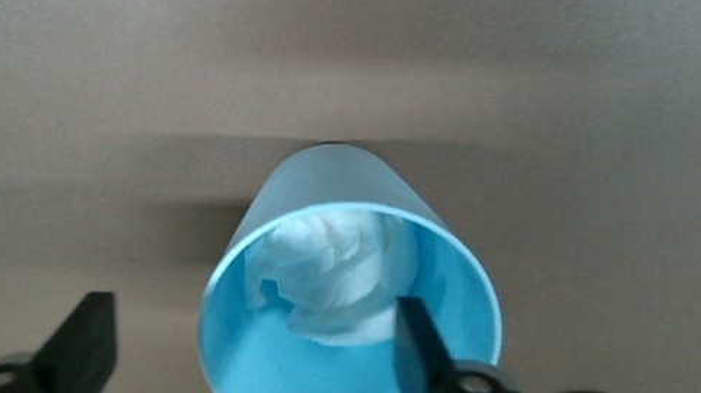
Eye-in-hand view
From the tips of the fingers, how far is it to the crumpled white wad at (330, 275)? In centimeters, please. Around 4.3 centimetres
